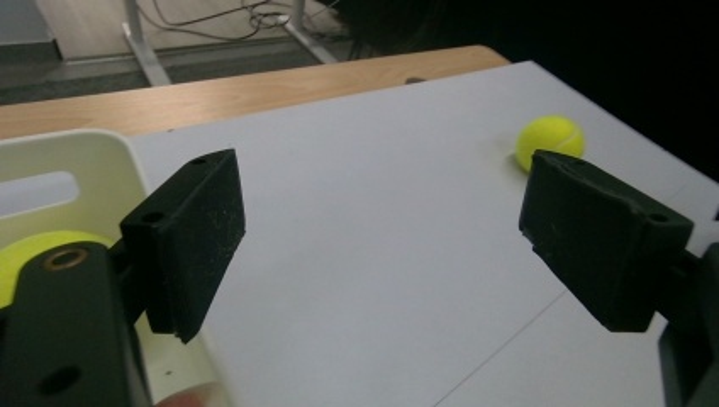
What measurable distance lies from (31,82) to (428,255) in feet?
5.51

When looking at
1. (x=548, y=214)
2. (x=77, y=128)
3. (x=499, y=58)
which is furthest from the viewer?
(x=499, y=58)

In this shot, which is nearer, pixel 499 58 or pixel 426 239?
pixel 426 239

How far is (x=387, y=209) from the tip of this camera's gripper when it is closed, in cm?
21.3

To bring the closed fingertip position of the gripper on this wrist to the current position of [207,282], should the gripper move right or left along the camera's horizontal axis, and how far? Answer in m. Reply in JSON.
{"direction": "left", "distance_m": 0.039}

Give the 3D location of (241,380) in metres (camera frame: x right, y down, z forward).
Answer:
(-0.066, 0.098, 0.203)

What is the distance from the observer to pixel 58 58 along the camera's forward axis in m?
1.42

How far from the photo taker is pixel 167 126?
0.36 meters

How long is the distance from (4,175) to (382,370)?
0.22 m

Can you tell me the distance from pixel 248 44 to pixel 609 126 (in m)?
1.79

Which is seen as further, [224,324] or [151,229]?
[224,324]

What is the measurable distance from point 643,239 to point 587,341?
10.41 inches

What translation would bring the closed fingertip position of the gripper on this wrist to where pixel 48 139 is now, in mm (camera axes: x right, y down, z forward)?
(-153, -26, 66)

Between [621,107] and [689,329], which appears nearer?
[689,329]

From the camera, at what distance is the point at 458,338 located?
254 mm

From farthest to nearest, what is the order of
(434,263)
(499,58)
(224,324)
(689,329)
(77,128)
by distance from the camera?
(499,58), (77,128), (434,263), (224,324), (689,329)

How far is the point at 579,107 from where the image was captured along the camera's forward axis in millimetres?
574

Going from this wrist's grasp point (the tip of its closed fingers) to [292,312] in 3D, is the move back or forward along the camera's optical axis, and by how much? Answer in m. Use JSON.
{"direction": "forward", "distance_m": 0.130}

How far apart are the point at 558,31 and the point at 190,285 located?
4.610 feet

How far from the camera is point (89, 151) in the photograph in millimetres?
186

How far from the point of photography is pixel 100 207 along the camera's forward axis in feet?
0.67

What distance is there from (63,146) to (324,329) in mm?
173

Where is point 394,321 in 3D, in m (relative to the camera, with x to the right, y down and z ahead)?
(0.024, 0.080, 0.250)

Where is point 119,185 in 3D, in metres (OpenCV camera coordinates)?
(-0.127, -0.010, 0.194)

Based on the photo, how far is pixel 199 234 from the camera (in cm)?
7.9

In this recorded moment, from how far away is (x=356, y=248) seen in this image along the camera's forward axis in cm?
28.4

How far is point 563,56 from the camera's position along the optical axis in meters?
1.17
